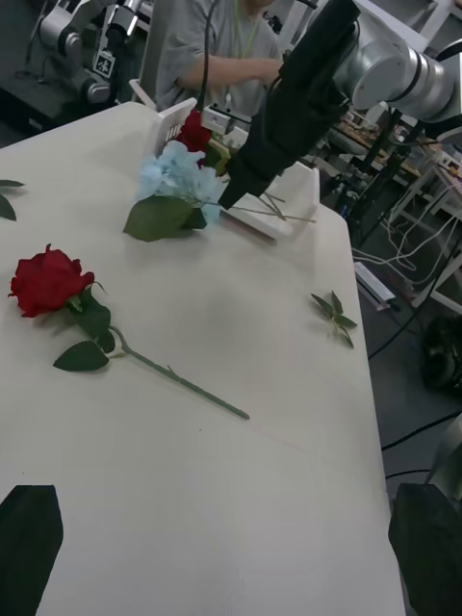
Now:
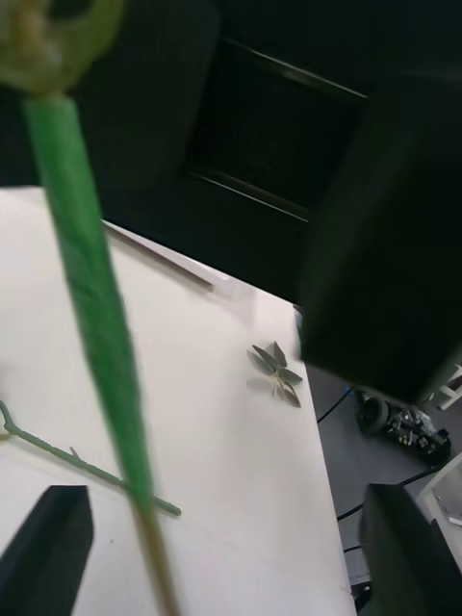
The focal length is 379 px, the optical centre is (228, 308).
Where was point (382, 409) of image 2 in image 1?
[448, 364]
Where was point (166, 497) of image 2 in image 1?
[238, 405]
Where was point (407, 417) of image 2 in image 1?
out of view
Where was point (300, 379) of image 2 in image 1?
[355, 325]
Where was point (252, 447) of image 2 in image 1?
[308, 377]
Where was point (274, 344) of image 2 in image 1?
[332, 293]
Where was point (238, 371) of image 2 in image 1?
[297, 315]
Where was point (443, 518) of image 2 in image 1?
out of view
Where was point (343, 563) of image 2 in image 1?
[380, 470]
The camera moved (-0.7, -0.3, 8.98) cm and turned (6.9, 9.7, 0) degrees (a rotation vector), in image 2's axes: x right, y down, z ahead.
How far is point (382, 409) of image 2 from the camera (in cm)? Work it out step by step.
Same point in image 1: (448, 364)
Lens distortion: small
Without the rotation = (448, 364) rotated by (-6.9, -9.7, 0) degrees = (373, 405)
Parallax in x = 373 − 382 = -9 px, too small to triangulate
Depth ≈ 214.4 cm
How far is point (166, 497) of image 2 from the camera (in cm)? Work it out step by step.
Same point in image 1: (238, 405)
Lens distortion: small
Without the rotation = (238, 405) rotated by (-6.9, -9.7, 0) degrees = (172, 457)
Parallax in y = 457 − 497 = -40 px
Pixels from centre = 457 − 308 = 149 px
Depth = (focal length × move down − pixels from centre × move ahead) / parallax = (379 × (-0.3) − 149 × 8.98) / (-40) = (-113.7 − 1338.02) / (-40) = -1451.72 / (-40) = 36.3 cm
